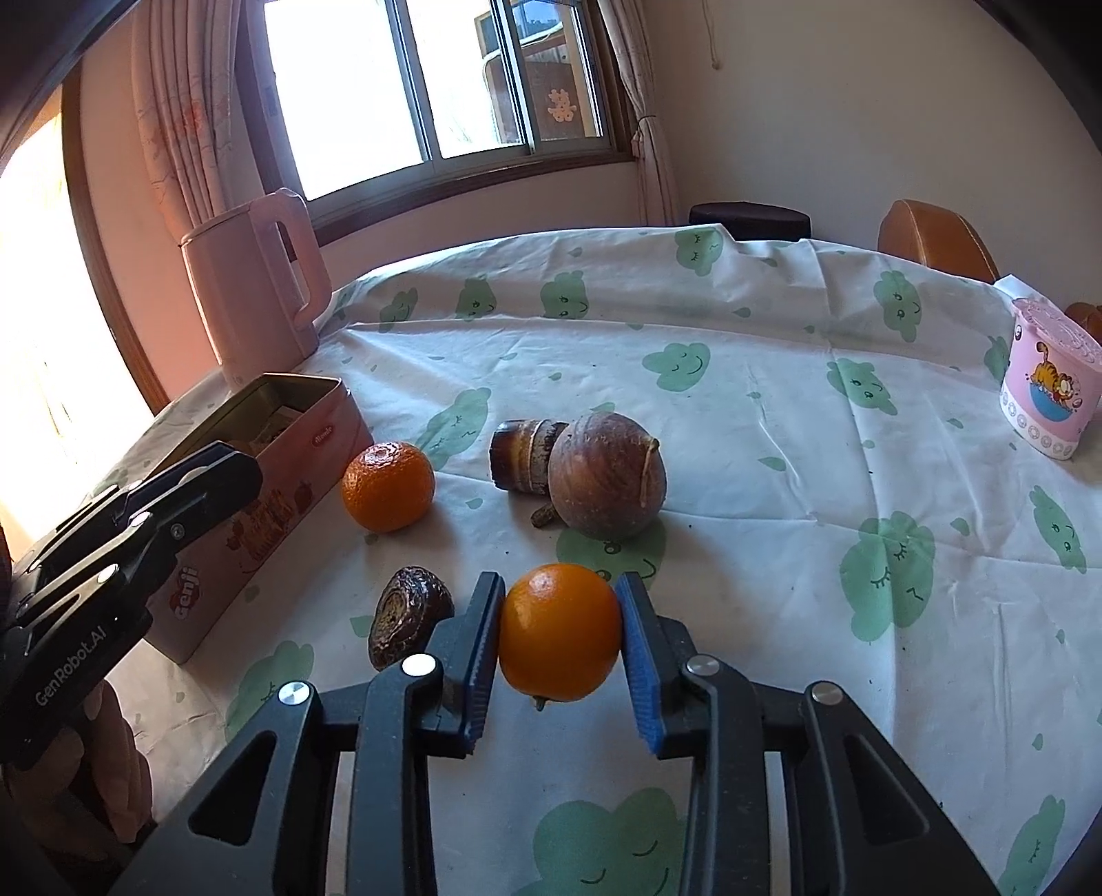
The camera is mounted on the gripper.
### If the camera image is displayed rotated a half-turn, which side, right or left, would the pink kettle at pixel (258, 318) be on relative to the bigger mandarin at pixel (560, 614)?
right

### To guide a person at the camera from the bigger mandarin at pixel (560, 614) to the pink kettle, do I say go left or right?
left

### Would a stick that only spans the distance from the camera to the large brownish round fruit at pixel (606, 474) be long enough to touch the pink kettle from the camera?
no

